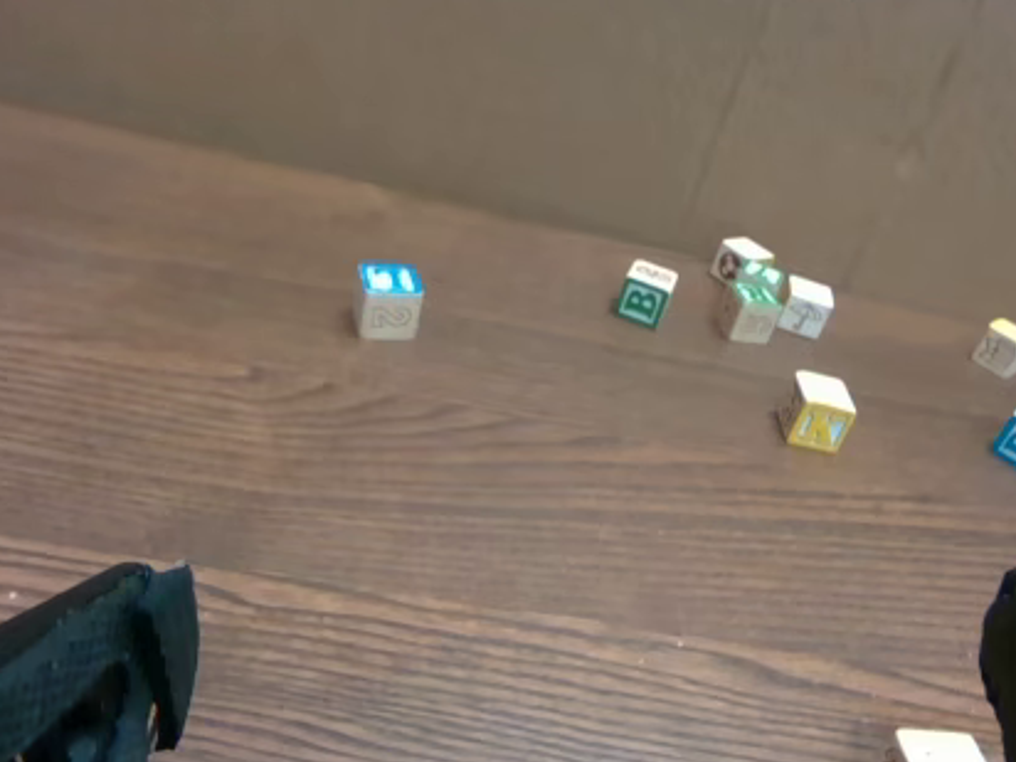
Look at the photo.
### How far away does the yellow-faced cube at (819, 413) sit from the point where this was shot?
43.7 centimeters

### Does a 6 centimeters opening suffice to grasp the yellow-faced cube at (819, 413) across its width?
yep

